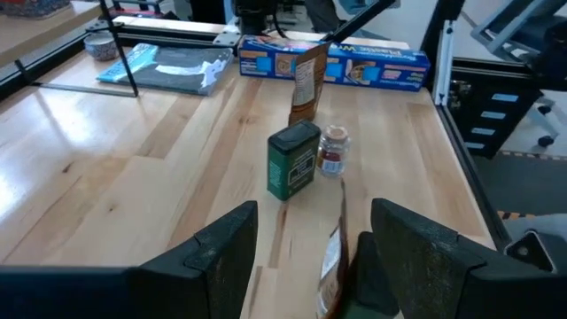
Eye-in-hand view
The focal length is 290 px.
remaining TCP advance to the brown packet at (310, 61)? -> 31.2 cm
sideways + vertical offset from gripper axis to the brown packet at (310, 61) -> right: 2.2 cm, up: 5.1 cm
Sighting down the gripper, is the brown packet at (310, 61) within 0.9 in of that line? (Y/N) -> N
